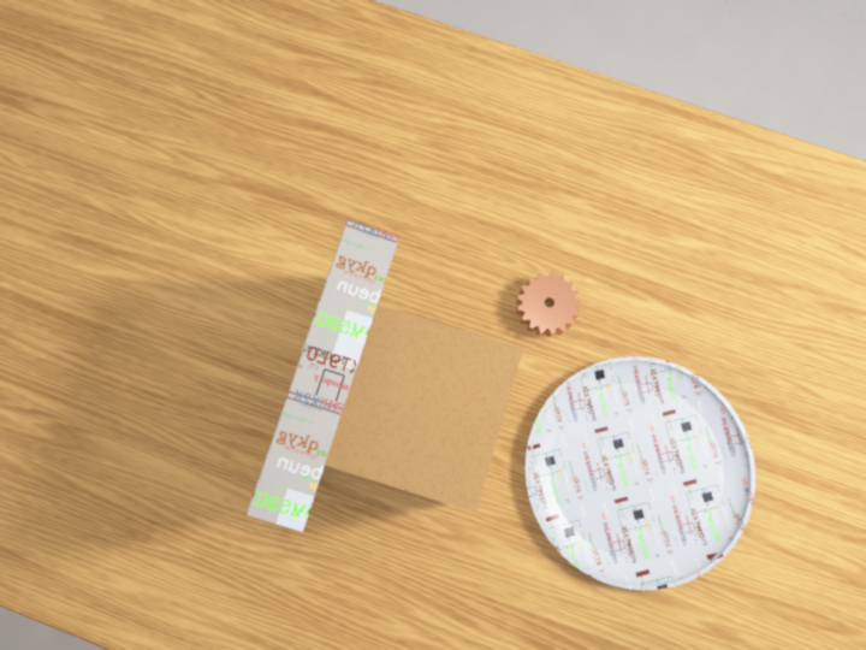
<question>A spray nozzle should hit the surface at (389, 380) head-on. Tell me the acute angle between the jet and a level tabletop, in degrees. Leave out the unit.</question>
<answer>90</answer>
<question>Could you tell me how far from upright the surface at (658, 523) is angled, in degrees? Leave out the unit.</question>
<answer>90</answer>
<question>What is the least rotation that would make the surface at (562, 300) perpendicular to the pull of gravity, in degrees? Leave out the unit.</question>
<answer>0</answer>
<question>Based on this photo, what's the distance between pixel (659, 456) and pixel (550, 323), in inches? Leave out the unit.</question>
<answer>5.3</answer>
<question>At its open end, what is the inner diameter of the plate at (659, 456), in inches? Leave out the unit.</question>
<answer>6.7</answer>
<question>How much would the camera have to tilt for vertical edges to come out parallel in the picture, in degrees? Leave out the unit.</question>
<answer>80</answer>
